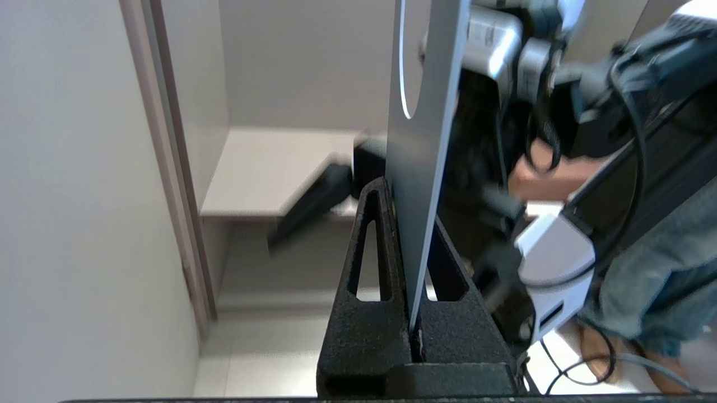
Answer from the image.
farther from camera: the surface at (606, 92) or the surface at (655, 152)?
surface at (655, 152)
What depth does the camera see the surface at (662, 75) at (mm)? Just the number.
275
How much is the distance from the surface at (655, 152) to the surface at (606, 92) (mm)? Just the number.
120
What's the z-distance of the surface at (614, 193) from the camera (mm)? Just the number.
361
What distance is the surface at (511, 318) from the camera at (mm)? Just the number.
390
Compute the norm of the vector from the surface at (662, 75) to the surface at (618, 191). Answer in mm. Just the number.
121
